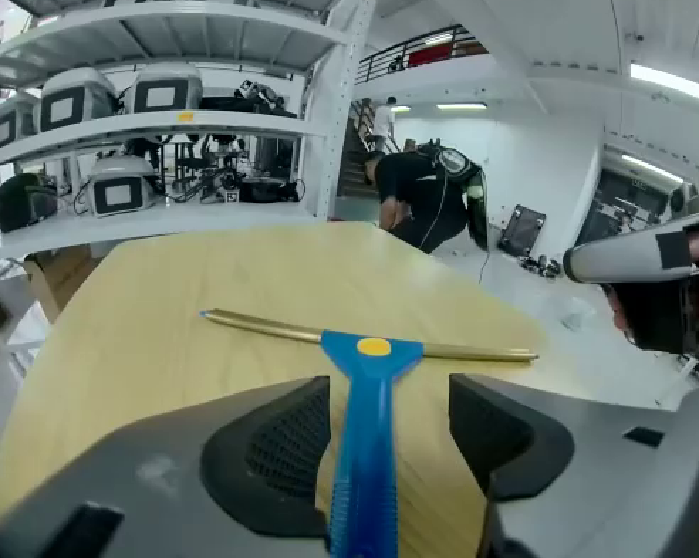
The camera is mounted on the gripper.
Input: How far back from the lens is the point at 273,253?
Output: The camera is 14.2 inches from the point at 273,253.
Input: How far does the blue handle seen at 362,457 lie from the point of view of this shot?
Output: Somewhere near 3.7 inches.
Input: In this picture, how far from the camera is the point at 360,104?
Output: I'd estimate 187.0 inches.
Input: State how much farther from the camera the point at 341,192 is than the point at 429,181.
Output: Approximately 106.7 inches.
